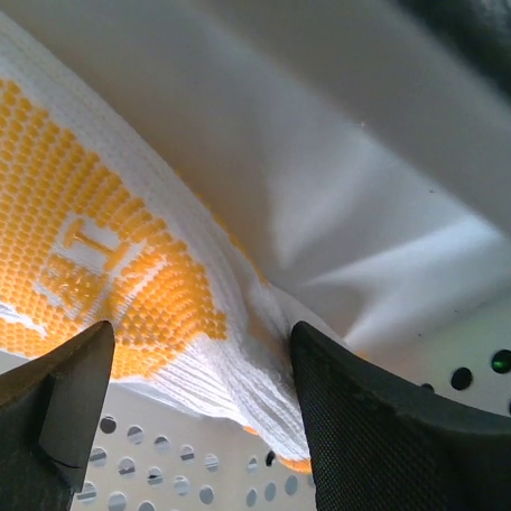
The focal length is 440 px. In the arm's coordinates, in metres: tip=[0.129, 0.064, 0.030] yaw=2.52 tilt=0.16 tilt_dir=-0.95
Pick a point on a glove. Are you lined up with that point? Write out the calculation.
Glove: pixel (31, 223)
Going straight down, the gripper lands at: (203, 331)
Error right in the image ~ -0.052 m
Error up in the image ~ 0.038 m
Image right, in the arm's axes = (cos(yaw), sin(yaw)) = (cos(2.52), sin(2.52)) = (-0.813, 0.582)
Image up, in the arm's axes = (-sin(yaw), cos(yaw)) = (-0.582, -0.813)
Move = error right * image right + error up * image up = -0.052 * (-0.813, 0.582) + 0.038 * (-0.582, -0.813) = (0.020, -0.061) m
New position = tip + move = (0.129, 0.064) + (0.020, -0.061) = (0.149, 0.003) m
Distance to move = sqrt(0.020**2 + (-0.061)**2) = 0.064 m
Lined up (within 0.02 m)? 0.064 >= 0.02, so no
